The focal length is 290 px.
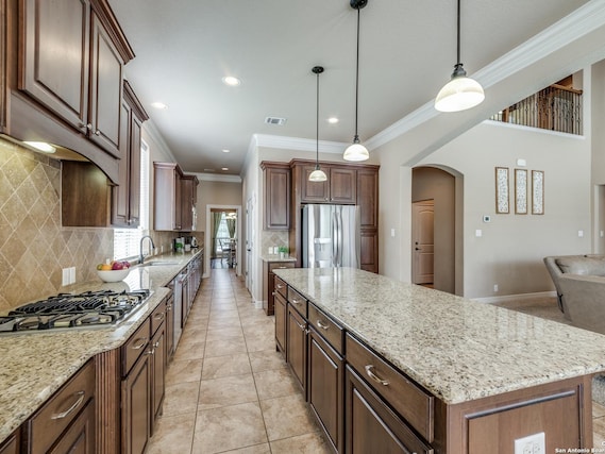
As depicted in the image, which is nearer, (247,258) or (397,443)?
(397,443)

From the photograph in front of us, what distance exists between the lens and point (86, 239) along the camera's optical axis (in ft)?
7.78

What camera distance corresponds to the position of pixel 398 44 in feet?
8.29

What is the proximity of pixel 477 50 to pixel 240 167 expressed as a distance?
229 inches

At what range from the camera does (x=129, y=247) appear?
3.76 m

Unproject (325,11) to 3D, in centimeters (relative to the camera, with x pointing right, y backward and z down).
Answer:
(18, -214, -161)

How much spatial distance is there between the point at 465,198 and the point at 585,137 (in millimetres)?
3485

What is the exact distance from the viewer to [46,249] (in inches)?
72.4

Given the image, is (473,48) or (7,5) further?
(473,48)

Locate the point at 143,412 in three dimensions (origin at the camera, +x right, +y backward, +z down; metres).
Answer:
(-0.86, -1.56, 1.00)

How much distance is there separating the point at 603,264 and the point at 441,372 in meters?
4.58

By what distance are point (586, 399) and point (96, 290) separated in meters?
2.65

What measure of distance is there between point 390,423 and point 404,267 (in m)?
3.92

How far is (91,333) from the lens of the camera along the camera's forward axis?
123cm

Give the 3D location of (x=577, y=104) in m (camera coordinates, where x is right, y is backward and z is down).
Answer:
(5.92, -6.09, -2.63)

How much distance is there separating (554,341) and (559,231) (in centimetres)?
635

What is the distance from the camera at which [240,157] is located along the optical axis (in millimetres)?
6507

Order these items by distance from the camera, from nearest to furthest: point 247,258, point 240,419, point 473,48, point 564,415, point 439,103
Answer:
point 564,415, point 439,103, point 240,419, point 473,48, point 247,258

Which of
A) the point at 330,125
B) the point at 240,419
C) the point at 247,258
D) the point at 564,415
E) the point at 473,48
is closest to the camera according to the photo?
the point at 564,415

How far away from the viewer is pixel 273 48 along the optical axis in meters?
2.59

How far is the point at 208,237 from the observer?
8146 millimetres

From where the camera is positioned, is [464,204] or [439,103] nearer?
[439,103]

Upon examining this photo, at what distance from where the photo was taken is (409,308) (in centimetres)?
155
